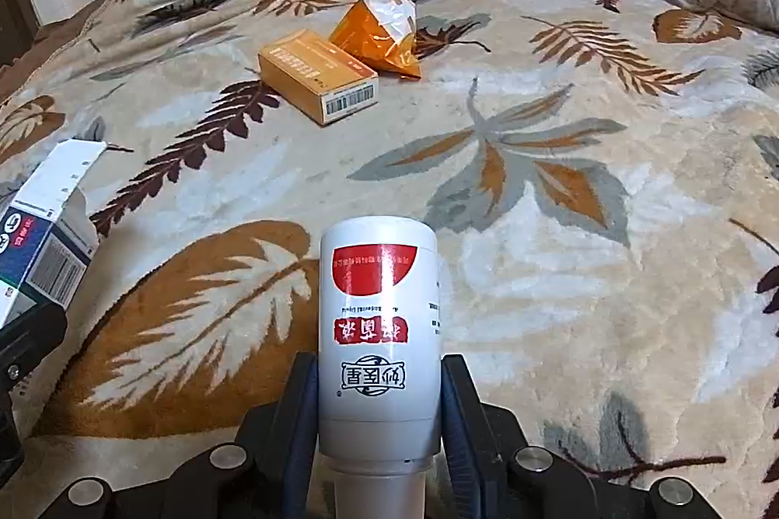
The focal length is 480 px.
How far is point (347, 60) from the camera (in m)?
0.318
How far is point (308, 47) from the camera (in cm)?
34.0
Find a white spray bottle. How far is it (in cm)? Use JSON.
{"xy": [381, 262], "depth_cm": 10.8}
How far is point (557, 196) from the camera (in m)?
0.234
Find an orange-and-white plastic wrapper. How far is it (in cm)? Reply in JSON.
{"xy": [376, 30], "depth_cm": 32.1}
